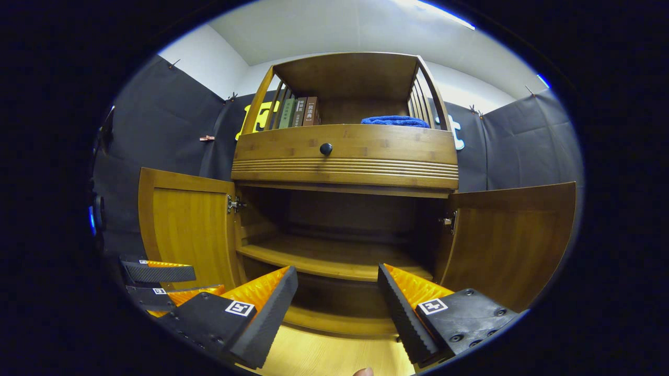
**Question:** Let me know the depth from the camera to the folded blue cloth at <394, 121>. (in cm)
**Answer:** 38.8 cm

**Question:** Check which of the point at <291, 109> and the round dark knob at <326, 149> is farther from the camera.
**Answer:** the point at <291, 109>

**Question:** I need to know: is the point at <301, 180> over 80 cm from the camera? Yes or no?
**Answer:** no

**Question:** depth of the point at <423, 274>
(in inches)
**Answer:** 12.6 in

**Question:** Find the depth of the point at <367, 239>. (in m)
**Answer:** 0.660 m

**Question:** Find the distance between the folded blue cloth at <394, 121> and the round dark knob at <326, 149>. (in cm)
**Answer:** 22.3 cm

